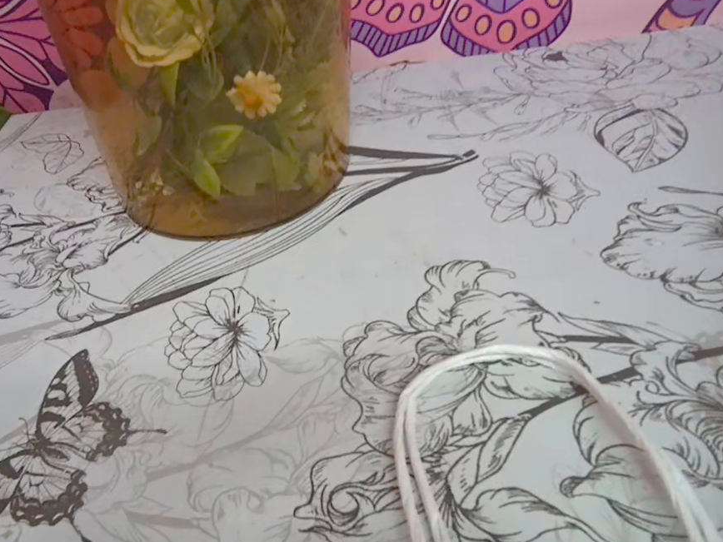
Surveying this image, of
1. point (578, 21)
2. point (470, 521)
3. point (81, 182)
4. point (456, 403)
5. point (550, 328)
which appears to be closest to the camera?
point (470, 521)

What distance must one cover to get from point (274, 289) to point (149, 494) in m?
0.105

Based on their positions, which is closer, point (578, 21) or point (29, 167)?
point (29, 167)

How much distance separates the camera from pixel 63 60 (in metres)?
0.255

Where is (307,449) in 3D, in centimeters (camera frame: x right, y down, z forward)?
(-2.1, 6.0, 19.7)

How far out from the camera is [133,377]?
22.2cm

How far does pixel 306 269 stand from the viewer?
26.9 cm

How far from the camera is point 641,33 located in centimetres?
46.6

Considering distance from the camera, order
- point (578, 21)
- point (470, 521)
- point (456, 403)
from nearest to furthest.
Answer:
1. point (470, 521)
2. point (456, 403)
3. point (578, 21)

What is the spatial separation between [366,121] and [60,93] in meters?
0.267

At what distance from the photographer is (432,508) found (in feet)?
0.577

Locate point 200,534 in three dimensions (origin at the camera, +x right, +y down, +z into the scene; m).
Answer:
(-0.053, 0.081, 0.172)

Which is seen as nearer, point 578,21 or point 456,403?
point 456,403

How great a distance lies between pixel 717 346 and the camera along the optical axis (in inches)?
8.97

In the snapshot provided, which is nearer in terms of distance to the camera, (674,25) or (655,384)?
(655,384)

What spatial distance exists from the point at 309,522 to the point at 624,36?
42.7 cm

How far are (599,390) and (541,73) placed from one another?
257 mm

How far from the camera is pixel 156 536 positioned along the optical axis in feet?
0.565

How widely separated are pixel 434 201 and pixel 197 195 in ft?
0.402

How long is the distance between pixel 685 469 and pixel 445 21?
34.6cm

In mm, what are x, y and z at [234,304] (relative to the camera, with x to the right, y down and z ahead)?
(-61, 15, 253)

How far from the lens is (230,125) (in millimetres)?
255

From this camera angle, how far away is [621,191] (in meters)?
0.304
